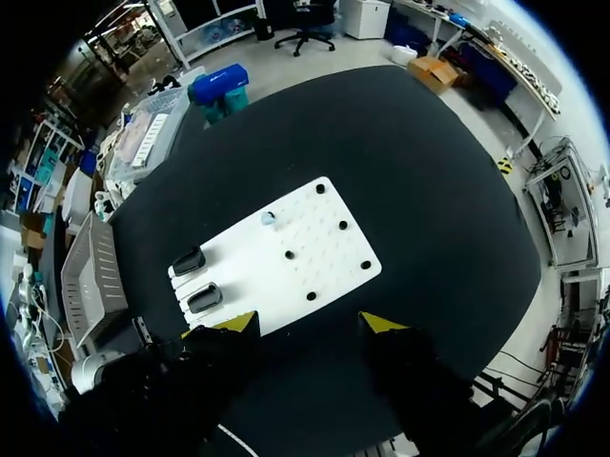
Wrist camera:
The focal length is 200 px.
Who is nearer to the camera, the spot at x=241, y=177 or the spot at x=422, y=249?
The spot at x=422, y=249.
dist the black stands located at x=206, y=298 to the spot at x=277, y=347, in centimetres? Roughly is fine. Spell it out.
Twelve centimetres.
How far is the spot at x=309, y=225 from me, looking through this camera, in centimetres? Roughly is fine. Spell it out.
Twenty-seven centimetres.
